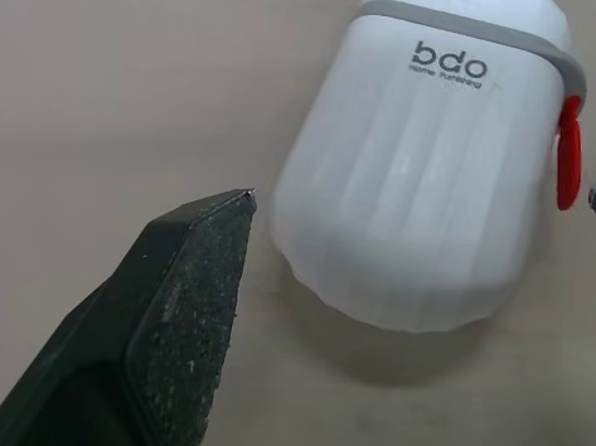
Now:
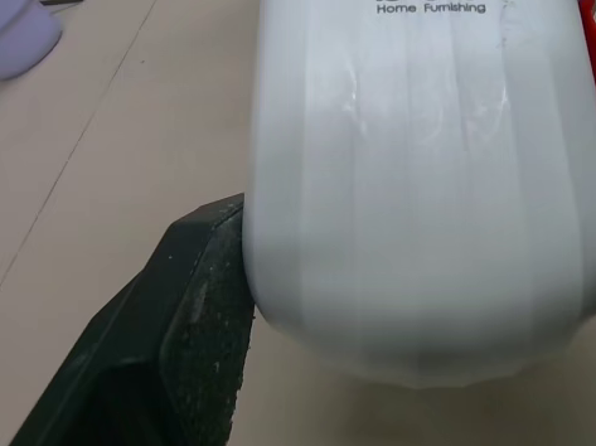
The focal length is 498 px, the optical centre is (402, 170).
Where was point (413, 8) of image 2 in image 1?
moved
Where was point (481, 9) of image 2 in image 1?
moved
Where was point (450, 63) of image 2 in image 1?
moved
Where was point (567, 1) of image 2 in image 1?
moved
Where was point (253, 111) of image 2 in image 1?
moved
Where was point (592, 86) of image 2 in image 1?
moved
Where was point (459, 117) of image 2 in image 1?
moved
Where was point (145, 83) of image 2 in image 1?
out of view
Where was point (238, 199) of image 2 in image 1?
on the gripper
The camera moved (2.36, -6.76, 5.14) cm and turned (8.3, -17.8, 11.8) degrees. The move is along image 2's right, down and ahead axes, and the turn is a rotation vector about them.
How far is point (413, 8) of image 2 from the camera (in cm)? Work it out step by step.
Match in image 1: it moved, so can't triangulate
Depth by eye ≈ 8.8 cm
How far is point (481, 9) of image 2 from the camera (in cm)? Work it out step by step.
Match in image 1: it moved, so can't triangulate
Depth by eye ≈ 8.8 cm
